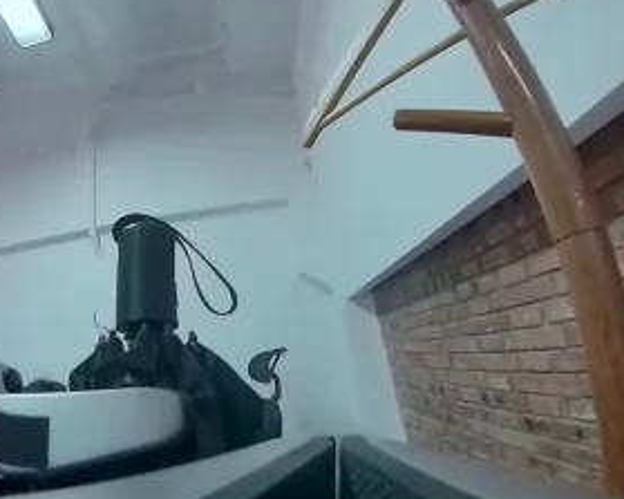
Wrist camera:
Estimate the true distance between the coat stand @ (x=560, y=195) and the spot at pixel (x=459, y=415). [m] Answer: ~1.214 m
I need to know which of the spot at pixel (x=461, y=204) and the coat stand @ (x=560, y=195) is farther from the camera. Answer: the spot at pixel (x=461, y=204)
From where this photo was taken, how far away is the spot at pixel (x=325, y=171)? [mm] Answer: ~1907 mm
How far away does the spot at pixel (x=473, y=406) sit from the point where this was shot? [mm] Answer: ~1014 mm
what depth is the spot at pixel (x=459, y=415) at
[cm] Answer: ~110.9 cm
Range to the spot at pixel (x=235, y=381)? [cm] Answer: ~17.6 cm
